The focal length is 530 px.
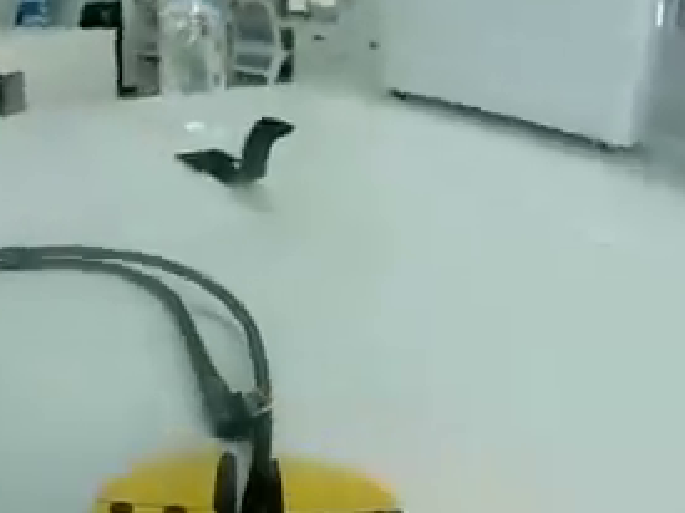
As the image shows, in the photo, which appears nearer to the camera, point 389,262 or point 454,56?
point 389,262

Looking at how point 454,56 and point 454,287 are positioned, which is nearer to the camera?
point 454,287

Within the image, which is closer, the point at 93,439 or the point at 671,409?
the point at 93,439

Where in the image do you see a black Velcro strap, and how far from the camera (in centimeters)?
(255, 155), 30.4 centimeters

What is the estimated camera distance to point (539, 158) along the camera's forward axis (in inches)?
18.75

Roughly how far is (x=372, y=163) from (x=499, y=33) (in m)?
0.29

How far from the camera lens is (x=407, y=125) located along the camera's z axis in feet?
1.77

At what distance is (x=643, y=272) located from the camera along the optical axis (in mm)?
264

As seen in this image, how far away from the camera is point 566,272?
25.5 cm

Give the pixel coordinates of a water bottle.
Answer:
[193, 31]

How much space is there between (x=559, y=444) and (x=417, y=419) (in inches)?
1.82

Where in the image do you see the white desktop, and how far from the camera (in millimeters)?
[566,349], 194 millimeters

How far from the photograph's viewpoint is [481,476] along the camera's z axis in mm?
135

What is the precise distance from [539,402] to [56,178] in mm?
304

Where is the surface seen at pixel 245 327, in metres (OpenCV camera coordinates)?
(-0.033, 0.025, 0.179)

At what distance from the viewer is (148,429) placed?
0.443ft

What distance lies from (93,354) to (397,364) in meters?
0.10

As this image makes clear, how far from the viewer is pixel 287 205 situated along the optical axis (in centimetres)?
30.1

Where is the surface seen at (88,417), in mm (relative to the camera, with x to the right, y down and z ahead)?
(-71, 48, 134)

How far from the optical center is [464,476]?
13.5 centimetres
